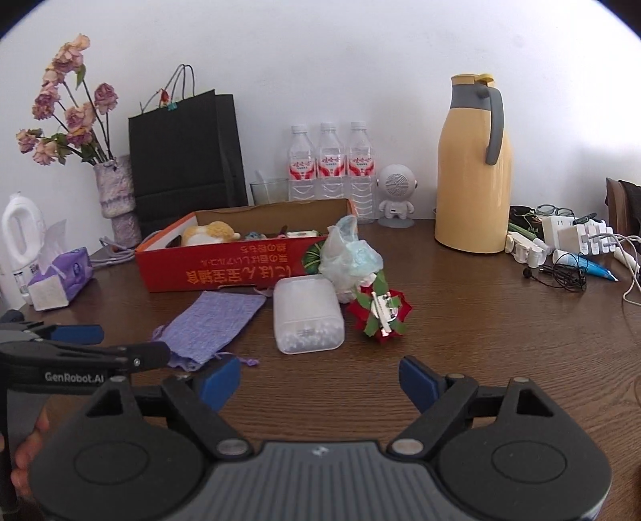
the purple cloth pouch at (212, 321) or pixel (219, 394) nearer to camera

Between pixel (219, 394) and the purple cloth pouch at (212, 321), the nearer to the camera turns out to be pixel (219, 394).

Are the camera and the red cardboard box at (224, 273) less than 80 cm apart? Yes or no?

Yes

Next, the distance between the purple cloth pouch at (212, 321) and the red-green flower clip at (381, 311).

The segment joining the purple cloth pouch at (212, 321) and the red-green flower clip at (381, 311) has a length of 19.1 cm.

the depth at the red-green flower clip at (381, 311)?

The red-green flower clip at (381, 311) is at a depth of 28.0 cm.

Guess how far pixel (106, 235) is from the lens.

From the viewpoint of this photo, pixel (106, 235) is 74.1 cm away.

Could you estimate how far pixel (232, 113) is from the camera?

The picture puts pixel (232, 113) at a depth of 55.8 cm.

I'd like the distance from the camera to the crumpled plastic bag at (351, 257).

The camera is separated from the crumpled plastic bag at (351, 257) by 29.6 cm.

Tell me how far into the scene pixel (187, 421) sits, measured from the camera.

The distance from the camera to pixel (187, 421) is 6.4 cm.

